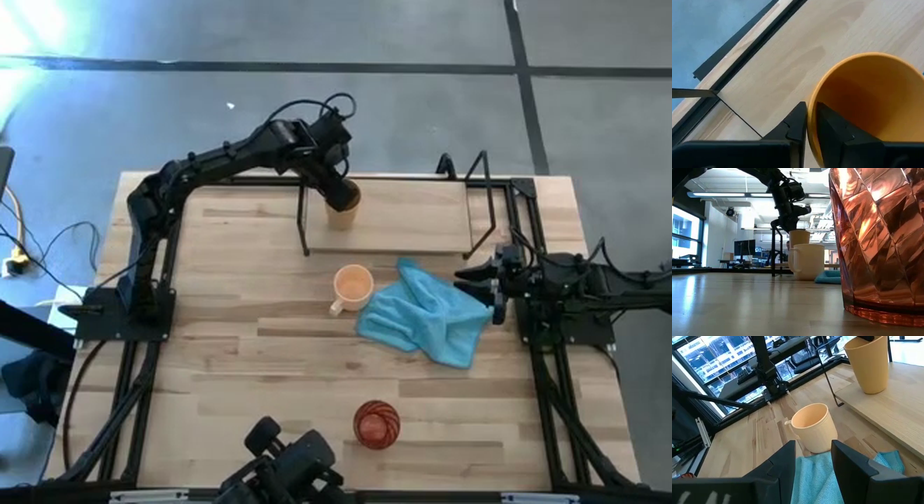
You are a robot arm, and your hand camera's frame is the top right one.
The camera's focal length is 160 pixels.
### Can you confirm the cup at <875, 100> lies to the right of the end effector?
Yes.

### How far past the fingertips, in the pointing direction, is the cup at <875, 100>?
1.1 in in the pointing direction.

